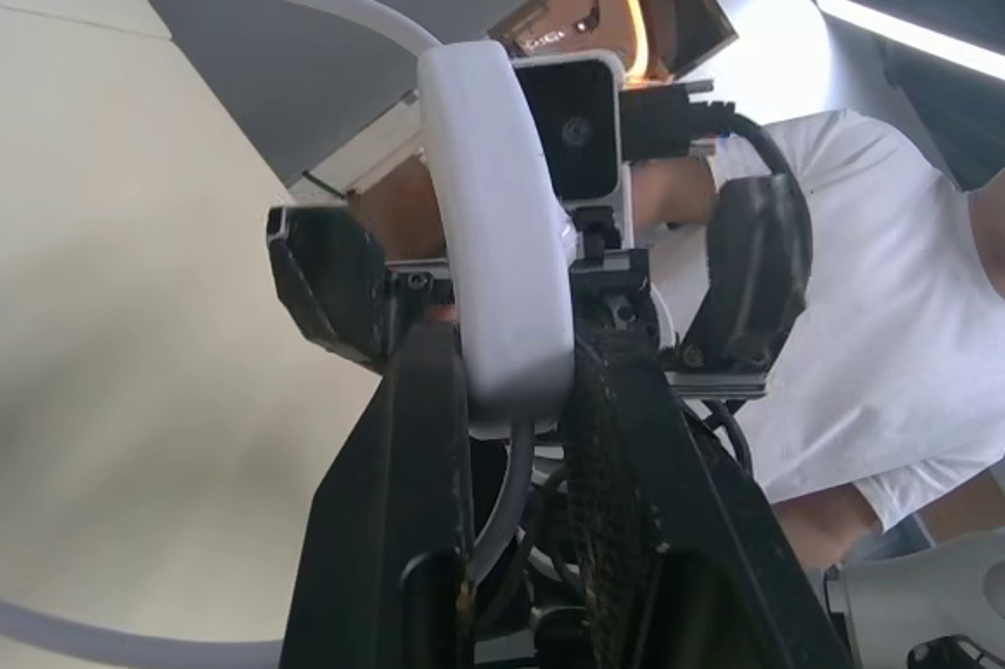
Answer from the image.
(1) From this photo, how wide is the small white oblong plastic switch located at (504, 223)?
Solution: ~0.015 m
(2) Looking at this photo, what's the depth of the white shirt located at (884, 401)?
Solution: ~0.768 m
